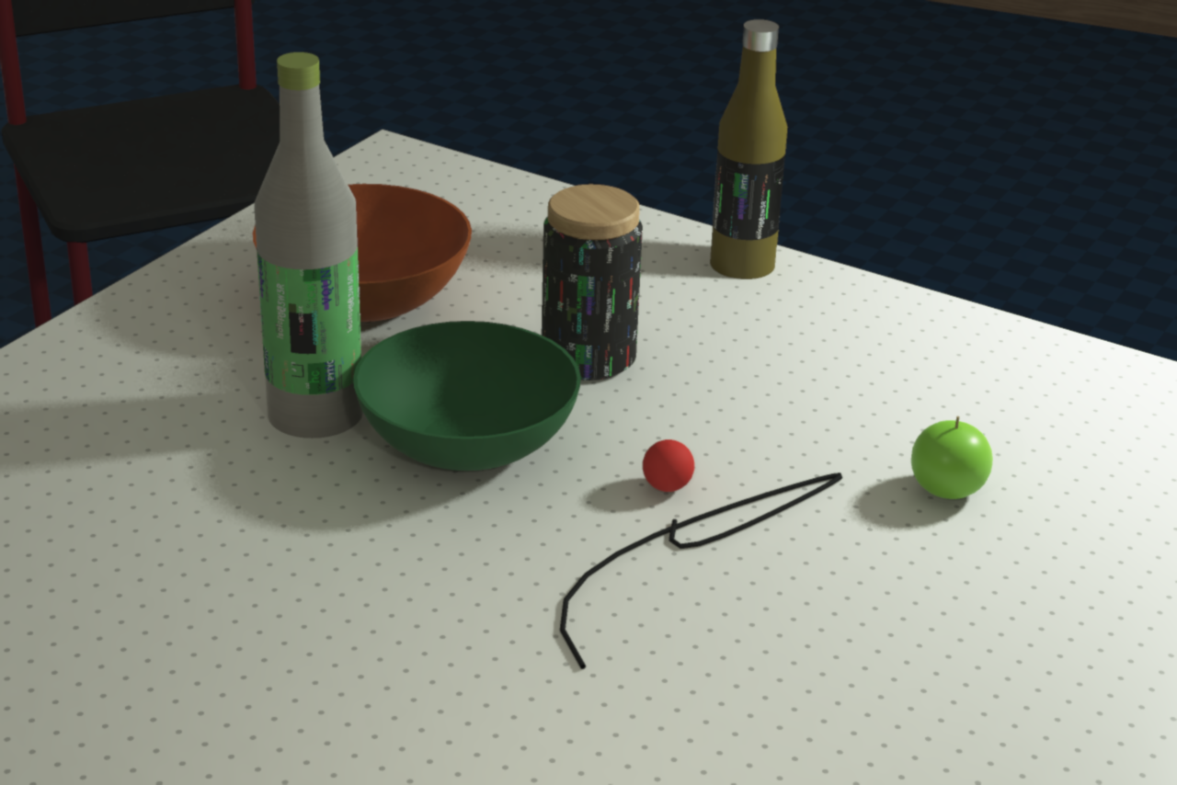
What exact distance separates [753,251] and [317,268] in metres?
0.47

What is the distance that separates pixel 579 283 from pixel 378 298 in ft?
0.59

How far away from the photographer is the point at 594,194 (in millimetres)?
1632

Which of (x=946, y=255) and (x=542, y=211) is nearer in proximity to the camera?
(x=542, y=211)

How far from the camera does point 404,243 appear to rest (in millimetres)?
1814

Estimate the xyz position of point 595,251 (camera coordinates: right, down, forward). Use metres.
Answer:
(0.005, -0.112, 1.596)

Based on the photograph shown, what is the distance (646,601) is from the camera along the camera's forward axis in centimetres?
141.4

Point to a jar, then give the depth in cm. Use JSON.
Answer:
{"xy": [592, 278], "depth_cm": 160.8}

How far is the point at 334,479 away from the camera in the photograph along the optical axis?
60.30 inches

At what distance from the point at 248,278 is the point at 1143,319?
2325mm

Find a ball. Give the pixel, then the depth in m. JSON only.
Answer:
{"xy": [668, 465], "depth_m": 1.505}

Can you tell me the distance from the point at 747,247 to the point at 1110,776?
0.68m

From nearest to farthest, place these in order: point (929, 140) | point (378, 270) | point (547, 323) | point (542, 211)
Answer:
point (547, 323) → point (378, 270) → point (542, 211) → point (929, 140)

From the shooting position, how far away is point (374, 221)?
5.975 feet

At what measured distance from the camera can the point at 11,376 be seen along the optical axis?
1644mm

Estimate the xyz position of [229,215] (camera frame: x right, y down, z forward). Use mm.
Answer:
(-535, -264, 2997)

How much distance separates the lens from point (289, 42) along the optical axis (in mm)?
4720

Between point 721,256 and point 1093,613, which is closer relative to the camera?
point 1093,613

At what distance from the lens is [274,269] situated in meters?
1.51
